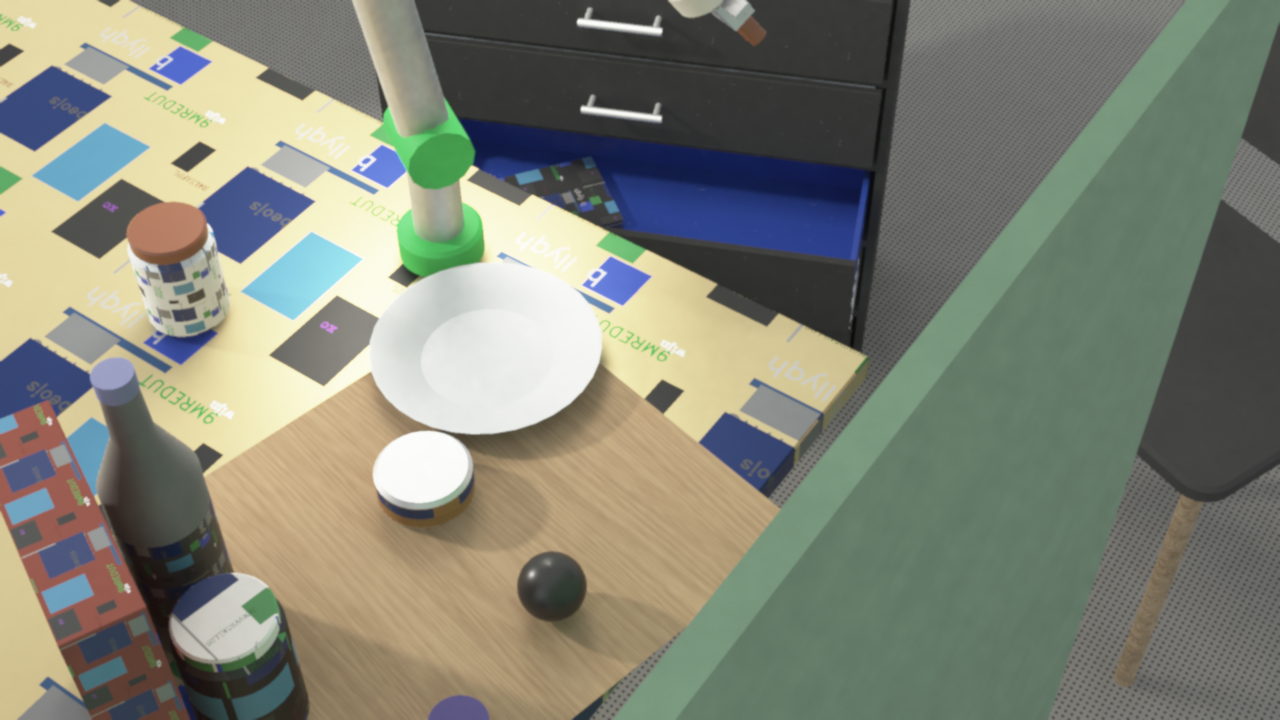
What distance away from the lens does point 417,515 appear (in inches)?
57.06

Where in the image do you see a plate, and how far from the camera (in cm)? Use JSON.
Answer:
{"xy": [485, 348], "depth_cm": 160.2}

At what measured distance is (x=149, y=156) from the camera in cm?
179.2

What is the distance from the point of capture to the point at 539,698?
4.450 feet

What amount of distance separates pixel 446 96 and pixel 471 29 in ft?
0.449

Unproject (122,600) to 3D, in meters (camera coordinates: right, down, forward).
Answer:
(-0.320, 0.149, 1.065)

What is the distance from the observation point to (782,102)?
2.414 m

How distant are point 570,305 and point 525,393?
0.106m

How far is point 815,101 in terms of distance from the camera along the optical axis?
94.55 inches

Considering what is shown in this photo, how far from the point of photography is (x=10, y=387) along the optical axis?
157.8cm

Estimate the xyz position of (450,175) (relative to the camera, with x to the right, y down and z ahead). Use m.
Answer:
(-0.174, -0.170, 1.583)

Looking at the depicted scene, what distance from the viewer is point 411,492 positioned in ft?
4.757

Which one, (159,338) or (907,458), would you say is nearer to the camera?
(907,458)

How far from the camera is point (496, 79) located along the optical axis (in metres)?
2.487

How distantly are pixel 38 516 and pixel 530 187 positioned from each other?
5.228 ft

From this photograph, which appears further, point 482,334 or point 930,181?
point 930,181

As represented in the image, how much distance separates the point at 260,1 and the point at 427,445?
7.479ft

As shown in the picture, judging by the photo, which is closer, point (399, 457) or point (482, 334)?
point (399, 457)
